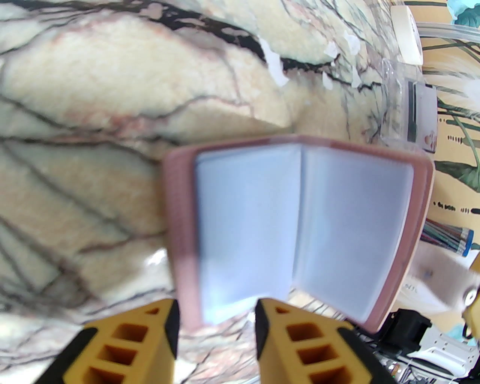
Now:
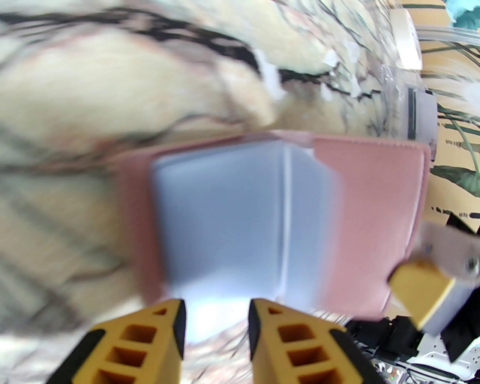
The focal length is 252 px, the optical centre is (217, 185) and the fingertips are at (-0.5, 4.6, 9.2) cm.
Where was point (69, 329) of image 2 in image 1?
[76, 305]
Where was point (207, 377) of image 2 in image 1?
[212, 361]
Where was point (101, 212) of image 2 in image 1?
[113, 185]
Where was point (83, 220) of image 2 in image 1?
[96, 192]
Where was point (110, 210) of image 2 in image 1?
[123, 183]
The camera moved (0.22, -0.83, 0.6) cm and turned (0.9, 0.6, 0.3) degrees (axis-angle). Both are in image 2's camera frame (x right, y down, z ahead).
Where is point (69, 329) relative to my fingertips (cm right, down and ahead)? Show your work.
In image 1: (76, 305)
Lens distortion: too large to triangulate
Estimated depth: about 7.9 cm
Right of the camera: about -6.4 cm
Down from the camera: about 6.3 cm
Offset = (right, down, depth) - fingertips = (-6.4, 6.3, 7.9) - (-0.5, 4.6, 9.2) = (-5.9, 1.7, -1.3) cm
Between the fingers? no
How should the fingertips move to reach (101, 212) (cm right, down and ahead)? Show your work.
In image 1: (113, 185)
Lens distortion: too large to triangulate
Estimated depth: about 8.3 cm
Right of the camera: about -4.2 cm
Down from the camera: about 1.0 cm
Offset = (right, down, depth) - fingertips = (-4.2, 1.0, 8.3) - (-0.5, 4.6, 9.2) = (-3.7, -3.6, -0.9) cm
Between the fingers? no
